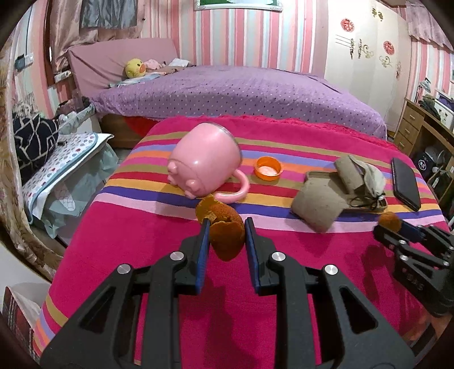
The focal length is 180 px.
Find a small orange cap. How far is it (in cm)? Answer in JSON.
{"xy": [268, 167], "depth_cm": 25.7}
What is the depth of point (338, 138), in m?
0.31
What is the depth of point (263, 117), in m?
0.37
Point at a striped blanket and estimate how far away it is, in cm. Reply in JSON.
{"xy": [141, 241], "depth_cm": 16.5}
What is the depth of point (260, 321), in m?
0.11
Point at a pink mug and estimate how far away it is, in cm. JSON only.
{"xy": [205, 161], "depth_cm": 18.5}
